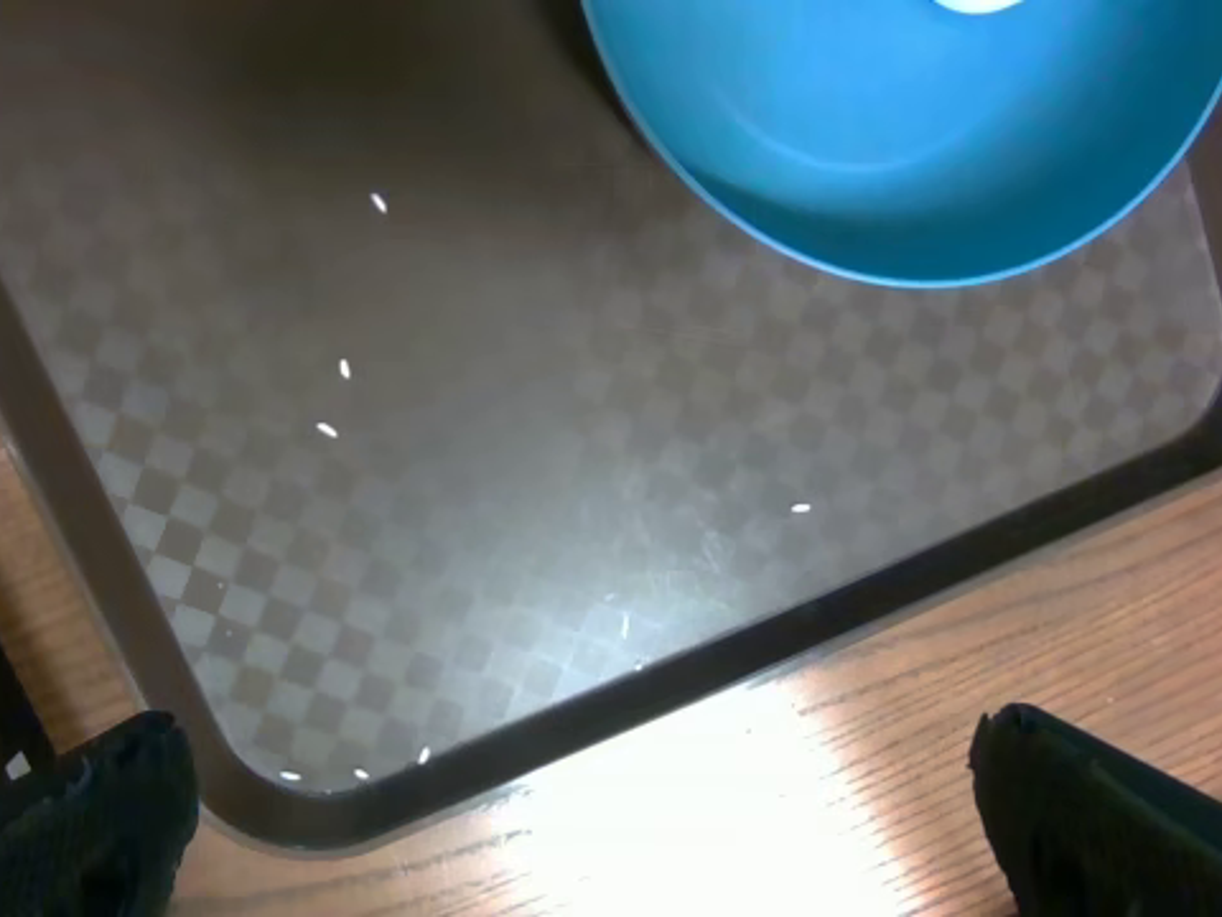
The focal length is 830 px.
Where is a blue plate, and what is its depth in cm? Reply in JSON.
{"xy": [925, 141], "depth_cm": 27.6}
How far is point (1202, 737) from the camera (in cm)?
32.1
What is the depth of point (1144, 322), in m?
0.294
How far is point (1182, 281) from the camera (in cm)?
29.4
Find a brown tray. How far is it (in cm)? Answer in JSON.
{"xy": [446, 559], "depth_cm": 27.4}
